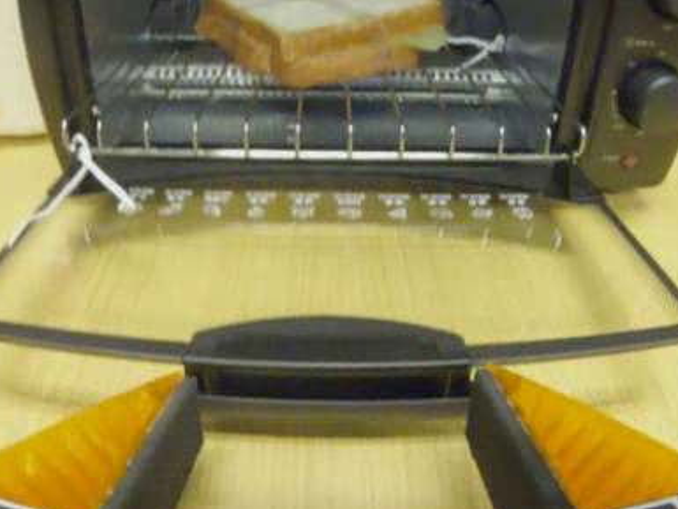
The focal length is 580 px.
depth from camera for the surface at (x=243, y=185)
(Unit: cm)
Around 29.8 cm.

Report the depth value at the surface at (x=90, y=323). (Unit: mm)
Around 215 mm.

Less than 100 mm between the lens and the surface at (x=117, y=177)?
No.

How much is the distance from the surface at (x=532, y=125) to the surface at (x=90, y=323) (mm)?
Around 232 mm.

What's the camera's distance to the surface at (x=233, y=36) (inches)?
Around 10.9 in.

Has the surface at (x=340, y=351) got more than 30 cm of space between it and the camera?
No.

